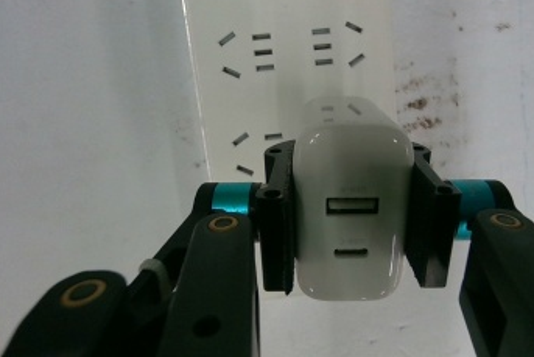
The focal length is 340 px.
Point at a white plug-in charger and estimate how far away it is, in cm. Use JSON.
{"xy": [354, 158], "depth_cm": 8.8}
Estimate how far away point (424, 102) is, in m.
0.18
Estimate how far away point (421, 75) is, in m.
0.18
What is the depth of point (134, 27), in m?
0.16
